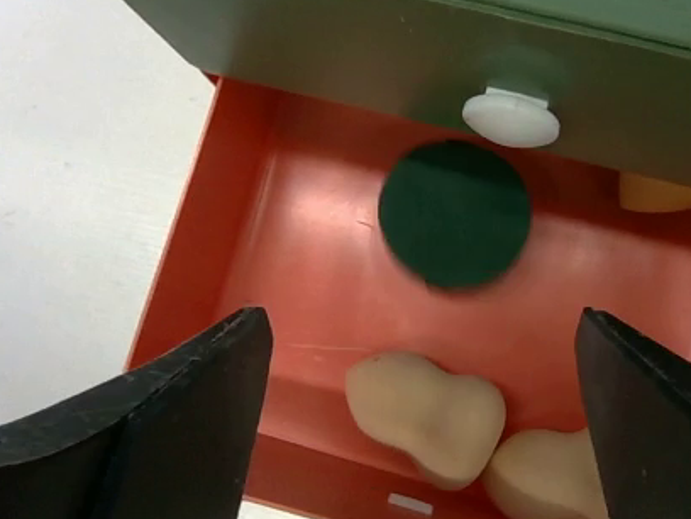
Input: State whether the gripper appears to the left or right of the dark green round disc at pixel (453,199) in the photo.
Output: Left
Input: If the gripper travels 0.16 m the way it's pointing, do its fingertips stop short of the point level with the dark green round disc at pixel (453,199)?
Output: No
